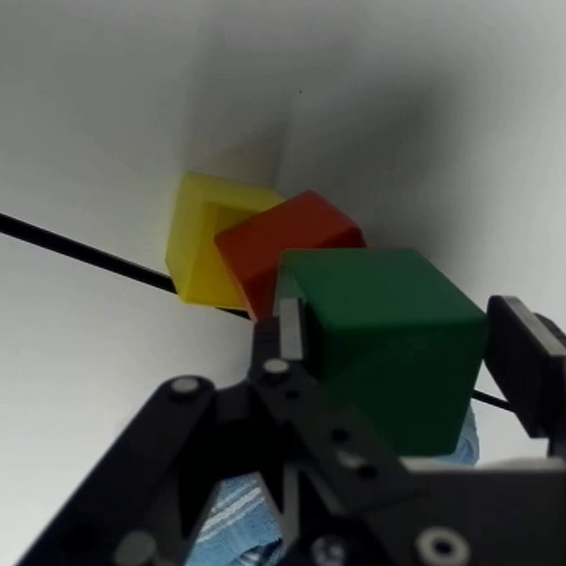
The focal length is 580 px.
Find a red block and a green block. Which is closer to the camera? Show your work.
Red block: pixel (302, 225), depth ≈ 23.0 cm
Green block: pixel (399, 328), depth ≈ 15.3 cm
Compare the depths: 15.3 < 23.0
Closer: green block
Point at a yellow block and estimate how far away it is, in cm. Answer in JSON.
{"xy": [219, 202], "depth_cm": 25.0}
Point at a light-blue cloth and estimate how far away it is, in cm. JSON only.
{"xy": [238, 541], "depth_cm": 33.5}
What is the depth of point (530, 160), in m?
0.355
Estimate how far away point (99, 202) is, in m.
0.282
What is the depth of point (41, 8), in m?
0.244
